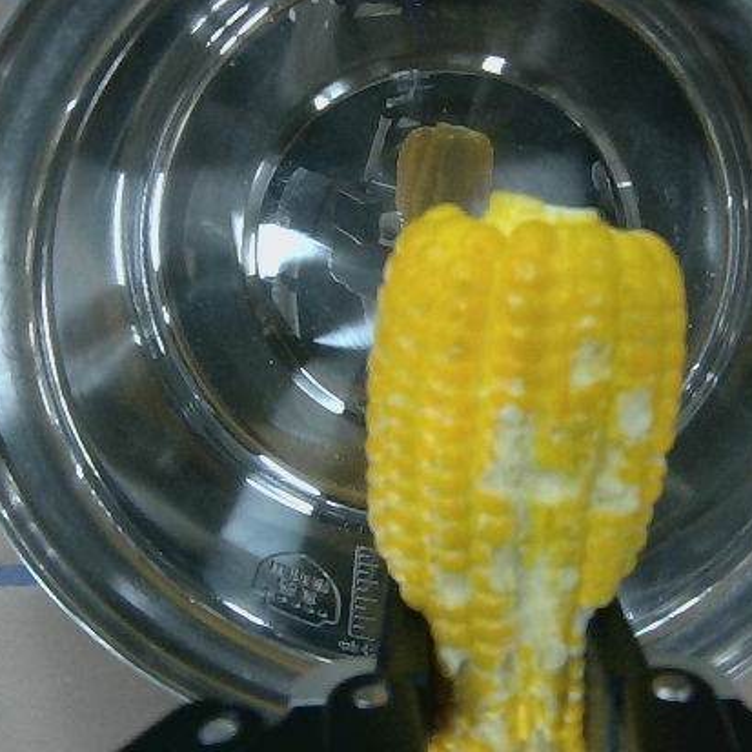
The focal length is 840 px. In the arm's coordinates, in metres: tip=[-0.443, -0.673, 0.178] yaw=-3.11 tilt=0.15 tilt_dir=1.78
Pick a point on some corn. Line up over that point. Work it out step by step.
Corn: pixel (527, 365)
Spot straight below the gripper: (494, 621)
Error right in the image ≈ 0.003 m
Error up in the image ≈ 0.058 m
Image right, in the arm's axes = (cos(yaw), sin(yaw)) = (cos(-3.11), sin(-3.11)) = (-1.000, -0.032)
Image up, in the arm's axes = (-sin(yaw), cos(yaw)) = (0.032, -1.000)
Move = error right * image right + error up * image up = 0.003 * (-1.000, -0.032) + 0.058 * (0.032, -1.000) = (-0.001, -0.058) m
Goal = tip + move = (-0.443, -0.673) + (-0.001, -0.058) = (-0.444, -0.731) m
Length of the move = sqrt((-0.001)^2 + (-0.058)^2) = 0.058 m
Lined up already (within 0.02 m)? 0.058 >= 0.02, so no
